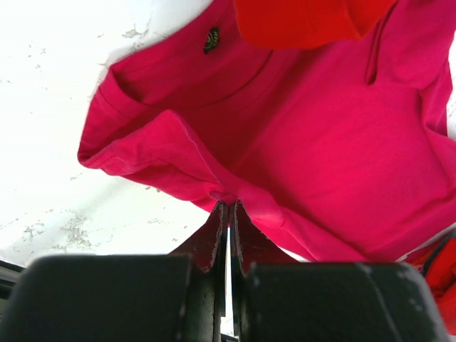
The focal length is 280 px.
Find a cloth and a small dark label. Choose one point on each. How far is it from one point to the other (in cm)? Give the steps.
Cloth: pixel (326, 138), depth: about 31.8 cm
Small dark label: pixel (212, 40), depth: about 22.2 cm
Difference in the image plane: about 14.0 cm
Depth difference = 31.8 - 22.2 = 9.6 cm
Total distance = sqrt(difference in the image plane^2 + depth difference^2) = sqrt(14.0^2 + 9.6^2) = 17.0 cm
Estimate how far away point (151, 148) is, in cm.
24.6
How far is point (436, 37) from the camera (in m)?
0.259
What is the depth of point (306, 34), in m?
0.141
